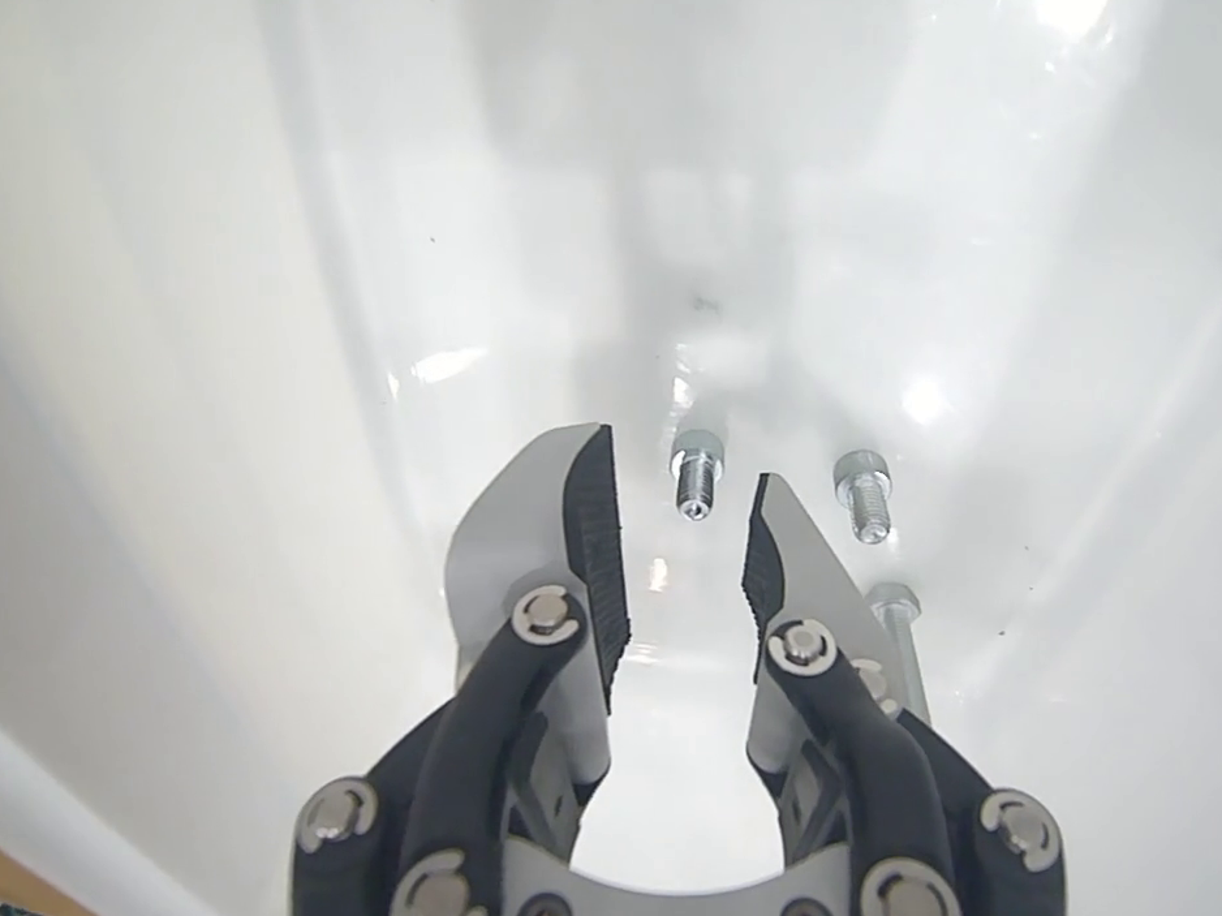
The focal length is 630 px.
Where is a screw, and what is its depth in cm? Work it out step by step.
Location: (860, 471)
Edge pixels: (862, 450), (862, 542)
Apparent span = 542 - 450 = 92 px
Real span ~ 2.2 cm
Distance = focal length * real span / apparent span = 630 * 2.2 / 92 = 15.1 cm
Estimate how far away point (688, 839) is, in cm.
28.4
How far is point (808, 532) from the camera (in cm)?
11.6
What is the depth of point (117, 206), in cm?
12.1
